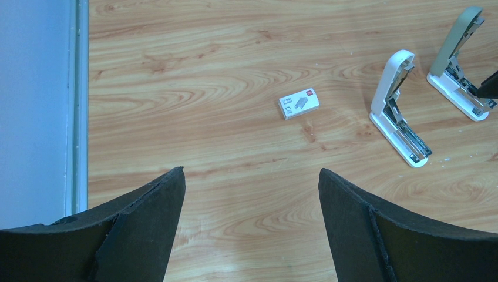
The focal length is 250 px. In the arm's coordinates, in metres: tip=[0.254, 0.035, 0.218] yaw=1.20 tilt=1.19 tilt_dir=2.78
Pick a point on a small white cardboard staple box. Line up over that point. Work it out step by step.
Small white cardboard staple box: at (299, 103)
Spot straight below the gripper: (252, 200)
Offset right in the image ≈ 0.068 m
Offset up in the image ≈ 0.140 m
Image right, in the arm's axes = (cos(yaw), sin(yaw)) = (cos(1.20), sin(1.20)) = (0.362, 0.932)
Image up, in the arm's axes = (-sin(yaw), cos(yaw)) = (-0.932, 0.362)
Move = offset right · image right + offset up · image up = 0.068 · (0.362, 0.932) + 0.140 · (-0.932, 0.362) = (-0.106, 0.114) m
New position = tip + move = (0.254, 0.035) + (-0.106, 0.114) = (0.148, 0.149) m
Length of the move = √((-0.106)² + 0.114²) = 0.156 m
Lined up before moving (within 0.02 m)? 0.156 ≥ 0.02, so no
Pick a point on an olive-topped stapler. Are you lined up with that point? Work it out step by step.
Olive-topped stapler: at (471, 98)
Spot straight below the gripper: (252, 200)
Offset right in the image ≈ 0.331 m
Offset up in the image ≈ 0.154 m
Image right, in the arm's axes = (cos(yaw), sin(yaw)) = (cos(1.20), sin(1.20)) = (0.362, 0.932)
Image up, in the arm's axes = (-sin(yaw), cos(yaw)) = (-0.932, 0.362)
Move = offset right · image right + offset up · image up = 0.331 · (0.362, 0.932) + 0.154 · (-0.932, 0.362) = (-0.024, 0.364) m
New position = tip + move = (0.254, 0.035) + (-0.024, 0.364) = (0.230, 0.399) m
Length of the move = √((-0.024)² + 0.364²) = 0.365 m
Lined up (within 0.02 m)? 0.365 ≥ 0.02, so no
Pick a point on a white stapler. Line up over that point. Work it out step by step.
White stapler: at (386, 117)
Spot straight below the gripper: (252, 200)
Offset right in the image ≈ 0.191 m
Offset up in the image ≈ 0.116 m
Image right, in the arm's axes = (cos(yaw), sin(yaw)) = (cos(1.20), sin(1.20)) = (0.362, 0.932)
Image up, in the arm's axes = (-sin(yaw), cos(yaw)) = (-0.932, 0.362)
Move = offset right · image right + offset up · image up = 0.191 · (0.362, 0.932) + 0.116 · (-0.932, 0.362) = (-0.039, 0.220) m
New position = tip + move = (0.254, 0.035) + (-0.039, 0.220) = (0.215, 0.255) m
Length of the move = √((-0.039)² + 0.220²) = 0.223 m
Lined up before moving (within 0.02 m)? 0.223 ≥ 0.02, so no
